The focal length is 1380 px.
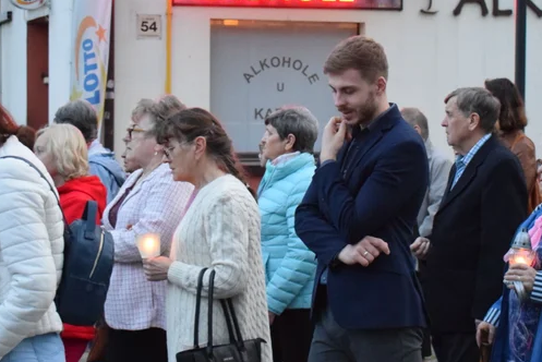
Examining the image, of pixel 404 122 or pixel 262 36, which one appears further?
pixel 262 36

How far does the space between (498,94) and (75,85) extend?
28.5 feet

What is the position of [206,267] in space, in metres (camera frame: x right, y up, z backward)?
(-0.25, -0.33, -5.35)

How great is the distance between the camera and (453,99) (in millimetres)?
6476

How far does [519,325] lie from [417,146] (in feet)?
4.31

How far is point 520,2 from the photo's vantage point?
36.3 feet

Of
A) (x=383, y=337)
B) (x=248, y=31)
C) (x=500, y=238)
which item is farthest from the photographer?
(x=248, y=31)

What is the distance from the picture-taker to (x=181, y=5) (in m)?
15.6

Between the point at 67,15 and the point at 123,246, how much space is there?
10316 mm

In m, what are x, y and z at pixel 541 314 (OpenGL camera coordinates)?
(1.16, -0.57, -5.90)

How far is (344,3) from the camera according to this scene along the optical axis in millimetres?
16035

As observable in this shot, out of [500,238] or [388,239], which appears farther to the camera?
[500,238]

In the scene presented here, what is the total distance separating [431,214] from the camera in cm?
941

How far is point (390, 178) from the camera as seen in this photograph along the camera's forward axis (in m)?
5.01

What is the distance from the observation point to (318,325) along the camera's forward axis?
5314 millimetres

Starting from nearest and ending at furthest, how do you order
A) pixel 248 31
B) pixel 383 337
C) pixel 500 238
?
pixel 383 337 → pixel 500 238 → pixel 248 31

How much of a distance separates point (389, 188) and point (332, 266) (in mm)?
384

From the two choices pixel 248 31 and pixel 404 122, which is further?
pixel 248 31

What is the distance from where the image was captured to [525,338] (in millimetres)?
5975

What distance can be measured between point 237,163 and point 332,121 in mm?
472

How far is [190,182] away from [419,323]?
1.15 metres

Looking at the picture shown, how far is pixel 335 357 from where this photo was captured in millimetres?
5211

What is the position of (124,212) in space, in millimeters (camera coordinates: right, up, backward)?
(-648, -138, -6200)
